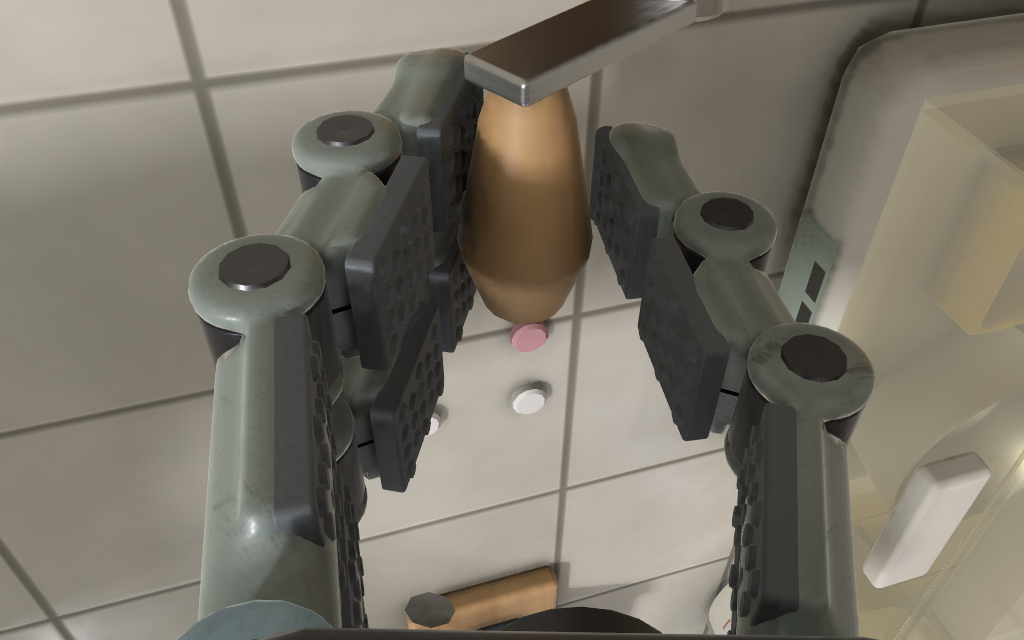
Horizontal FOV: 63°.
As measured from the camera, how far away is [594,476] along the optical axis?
35.3 centimetres

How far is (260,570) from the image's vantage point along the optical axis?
0.231 feet

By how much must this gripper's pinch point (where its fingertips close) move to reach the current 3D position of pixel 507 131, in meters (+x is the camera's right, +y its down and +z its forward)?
(-0.005, -0.004, -0.030)

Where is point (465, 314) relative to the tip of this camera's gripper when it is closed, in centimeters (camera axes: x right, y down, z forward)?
(-1.3, 2.1, 0.3)

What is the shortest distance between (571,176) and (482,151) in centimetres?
1.3

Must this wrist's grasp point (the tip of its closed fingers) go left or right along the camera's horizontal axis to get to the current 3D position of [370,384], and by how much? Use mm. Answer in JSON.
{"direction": "left", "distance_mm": 24}

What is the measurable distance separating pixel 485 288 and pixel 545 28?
4.0cm

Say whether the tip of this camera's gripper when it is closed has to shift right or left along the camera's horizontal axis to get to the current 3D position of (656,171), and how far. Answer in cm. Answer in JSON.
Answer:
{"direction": "right", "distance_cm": 1.8}

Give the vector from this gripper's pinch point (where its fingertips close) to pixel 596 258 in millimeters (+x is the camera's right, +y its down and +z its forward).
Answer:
(23, 2, 125)

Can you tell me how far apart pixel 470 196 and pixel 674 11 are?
4.1cm

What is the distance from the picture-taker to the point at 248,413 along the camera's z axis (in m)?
0.078

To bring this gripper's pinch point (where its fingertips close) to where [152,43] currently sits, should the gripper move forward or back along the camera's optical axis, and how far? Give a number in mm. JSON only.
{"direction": "forward", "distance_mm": 41}

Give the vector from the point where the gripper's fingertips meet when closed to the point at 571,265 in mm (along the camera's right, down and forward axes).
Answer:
(4, 14, -16)

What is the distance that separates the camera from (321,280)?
93mm

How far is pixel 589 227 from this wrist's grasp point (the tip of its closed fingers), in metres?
0.017

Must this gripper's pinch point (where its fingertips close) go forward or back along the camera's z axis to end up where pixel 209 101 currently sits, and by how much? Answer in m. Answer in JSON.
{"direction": "forward", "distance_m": 0.054}

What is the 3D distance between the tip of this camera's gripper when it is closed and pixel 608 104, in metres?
0.098

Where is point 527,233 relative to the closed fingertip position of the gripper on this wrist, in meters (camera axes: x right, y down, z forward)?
(-0.002, 0.009, -0.022)

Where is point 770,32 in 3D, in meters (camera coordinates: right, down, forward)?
(0.072, -0.080, 0.232)

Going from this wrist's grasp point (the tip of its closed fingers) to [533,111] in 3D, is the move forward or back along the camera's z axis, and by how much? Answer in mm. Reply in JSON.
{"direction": "back", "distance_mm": 31}
